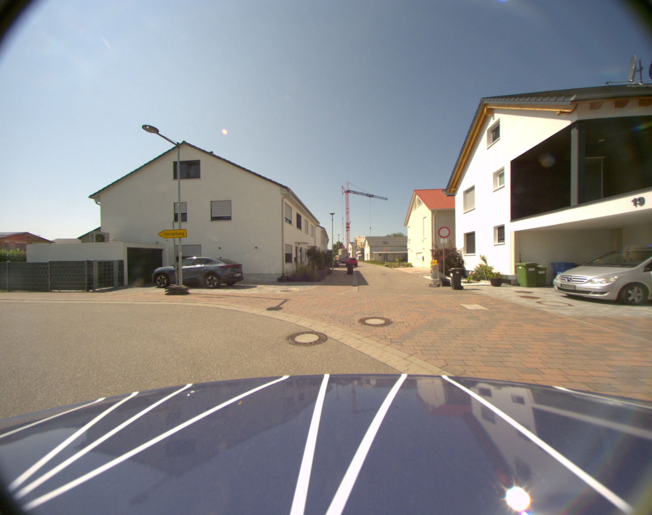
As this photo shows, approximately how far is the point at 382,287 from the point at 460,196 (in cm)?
917

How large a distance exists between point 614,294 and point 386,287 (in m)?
8.01

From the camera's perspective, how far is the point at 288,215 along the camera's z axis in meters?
16.4

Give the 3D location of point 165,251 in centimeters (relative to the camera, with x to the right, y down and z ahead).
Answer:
(-1075, -59, 1524)

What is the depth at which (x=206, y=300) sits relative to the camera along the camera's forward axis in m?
8.91

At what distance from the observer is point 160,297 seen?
9.55 meters

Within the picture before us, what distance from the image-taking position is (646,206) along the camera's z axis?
5785 millimetres

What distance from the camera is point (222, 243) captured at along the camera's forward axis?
1495cm

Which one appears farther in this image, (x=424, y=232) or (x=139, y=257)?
(x=424, y=232)

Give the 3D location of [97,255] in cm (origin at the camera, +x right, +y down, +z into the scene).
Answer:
(-1254, -26, 1251)

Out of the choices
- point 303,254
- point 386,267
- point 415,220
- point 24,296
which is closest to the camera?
point 24,296

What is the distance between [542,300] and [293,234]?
14.3 meters

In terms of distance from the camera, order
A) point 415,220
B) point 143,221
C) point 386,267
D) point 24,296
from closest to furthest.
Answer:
point 24,296 < point 143,221 < point 415,220 < point 386,267

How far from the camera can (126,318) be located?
6530mm

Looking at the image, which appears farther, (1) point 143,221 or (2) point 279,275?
(1) point 143,221

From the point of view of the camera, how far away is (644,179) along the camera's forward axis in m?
9.22

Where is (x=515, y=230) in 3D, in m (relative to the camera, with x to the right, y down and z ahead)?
(8.67, -1.37, 10.56)

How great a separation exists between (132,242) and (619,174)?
2687 centimetres

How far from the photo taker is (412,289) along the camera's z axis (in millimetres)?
11489

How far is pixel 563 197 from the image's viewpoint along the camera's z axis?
10.5 meters

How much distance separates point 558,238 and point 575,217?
3706 mm

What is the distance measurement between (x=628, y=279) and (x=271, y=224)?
48.0 feet

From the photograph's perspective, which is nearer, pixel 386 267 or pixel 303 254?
pixel 303 254
